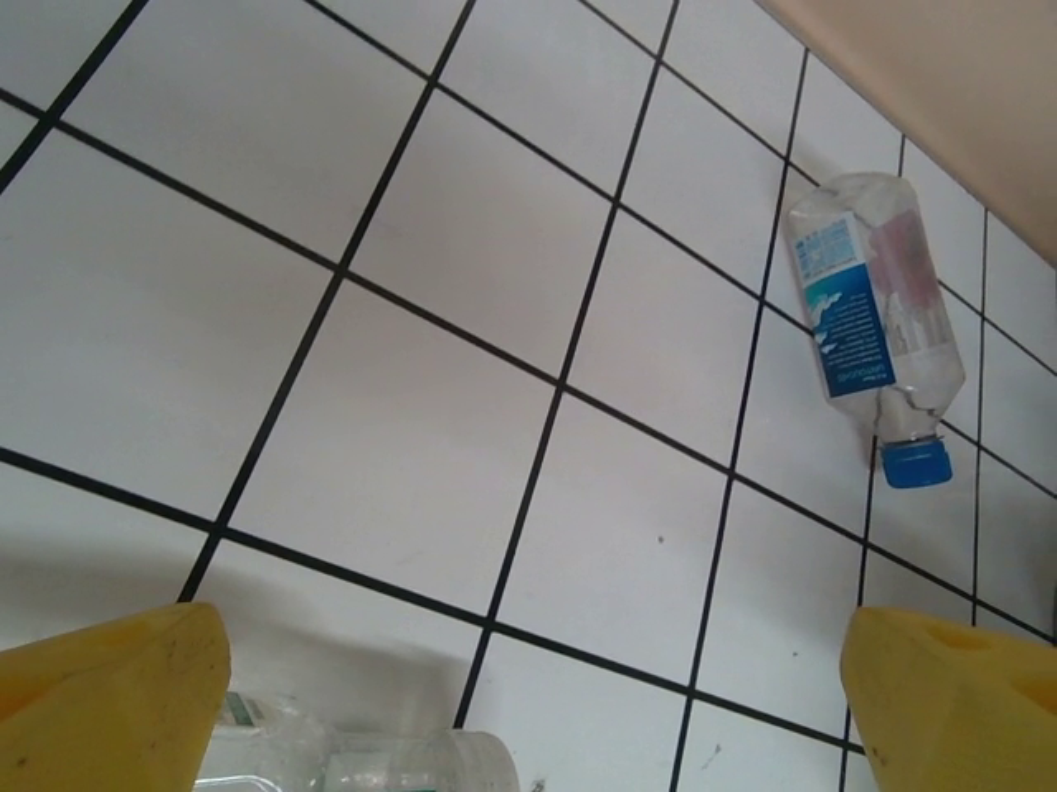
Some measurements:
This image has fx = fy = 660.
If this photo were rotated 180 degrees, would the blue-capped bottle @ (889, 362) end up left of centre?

yes

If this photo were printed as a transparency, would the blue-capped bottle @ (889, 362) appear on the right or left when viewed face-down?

left

